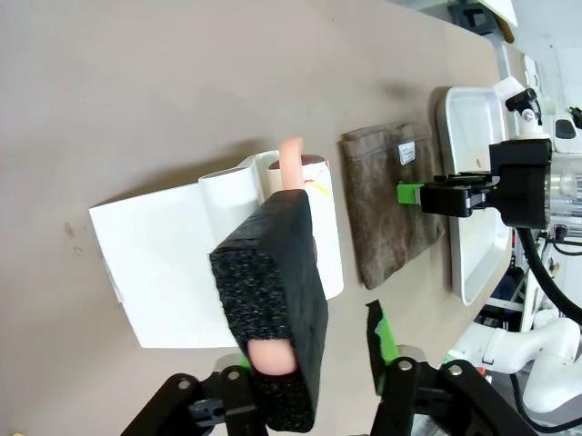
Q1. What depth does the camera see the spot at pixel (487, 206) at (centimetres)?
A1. 28.4 cm

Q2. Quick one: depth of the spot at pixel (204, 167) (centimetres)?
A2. 22.7 cm

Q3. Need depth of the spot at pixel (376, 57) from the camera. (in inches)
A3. 13.1 in

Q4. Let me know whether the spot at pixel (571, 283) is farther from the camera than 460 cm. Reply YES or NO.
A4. NO

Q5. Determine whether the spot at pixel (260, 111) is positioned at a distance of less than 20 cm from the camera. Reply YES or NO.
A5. NO

